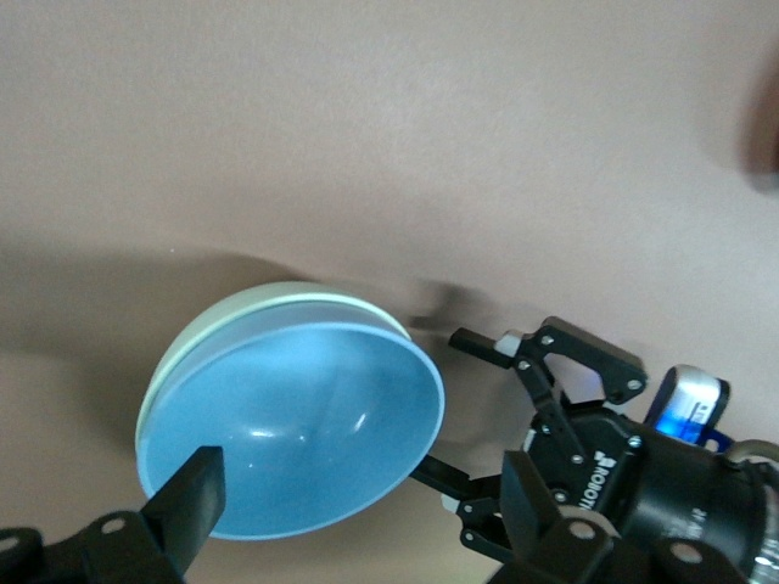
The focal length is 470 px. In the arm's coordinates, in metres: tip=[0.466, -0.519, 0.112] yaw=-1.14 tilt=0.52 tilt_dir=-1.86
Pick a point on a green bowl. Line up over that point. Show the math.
Green bowl: pixel (230, 310)
Going straight down, the gripper lands at: (297, 345)
Gap right in the picture: about -0.030 m
Gap up in the picture: about 0.039 m
Picture right, in the arm's axes = (cos(yaw), sin(yaw)) = (cos(-1.14), sin(-1.14)) = (0.418, -0.909)
Picture up, in the arm's axes = (-sin(yaw), cos(yaw)) = (0.909, 0.418)
Move = gap right * picture right + gap up * picture up = -0.030 * (0.418, -0.909) + 0.039 * (0.909, 0.418) = (0.023, 0.044) m
Goal = tip + move = (0.466, -0.519) + (0.023, 0.044) = (0.489, -0.475) m
Distance to move = sqrt(0.023^2 + 0.044^2) = 0.050 m
Lined up to begin with (within 0.02 m)? 0.050 >= 0.02, so no
